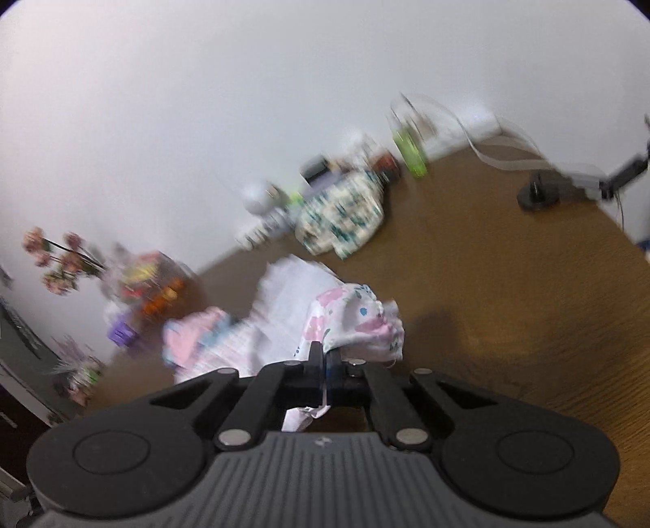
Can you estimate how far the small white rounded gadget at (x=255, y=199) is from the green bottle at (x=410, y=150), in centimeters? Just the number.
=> 36.2
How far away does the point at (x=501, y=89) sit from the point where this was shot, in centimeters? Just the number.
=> 46.5
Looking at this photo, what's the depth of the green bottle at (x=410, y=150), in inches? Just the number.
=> 20.4
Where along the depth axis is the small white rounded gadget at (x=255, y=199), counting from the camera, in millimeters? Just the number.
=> 675
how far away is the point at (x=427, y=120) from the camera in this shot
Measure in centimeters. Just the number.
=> 51.6
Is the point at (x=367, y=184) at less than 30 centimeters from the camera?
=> nope
